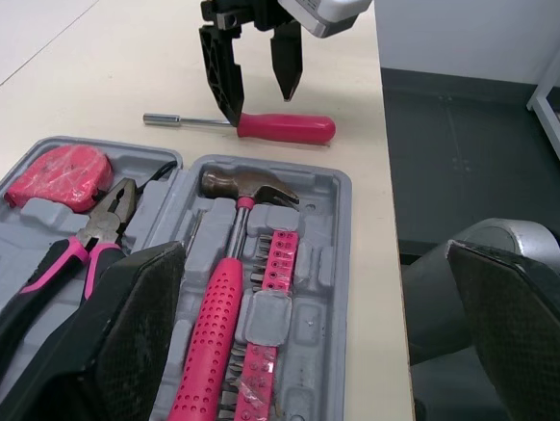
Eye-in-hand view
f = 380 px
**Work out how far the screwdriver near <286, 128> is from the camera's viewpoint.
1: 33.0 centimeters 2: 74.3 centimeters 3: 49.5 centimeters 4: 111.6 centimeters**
1

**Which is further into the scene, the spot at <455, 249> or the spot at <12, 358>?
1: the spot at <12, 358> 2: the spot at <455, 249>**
1

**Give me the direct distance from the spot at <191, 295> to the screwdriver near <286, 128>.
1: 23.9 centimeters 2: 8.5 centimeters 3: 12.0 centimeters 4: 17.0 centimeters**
4

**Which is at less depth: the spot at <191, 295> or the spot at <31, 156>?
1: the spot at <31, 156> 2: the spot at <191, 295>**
2

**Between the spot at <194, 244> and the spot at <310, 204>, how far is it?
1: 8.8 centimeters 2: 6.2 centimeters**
1

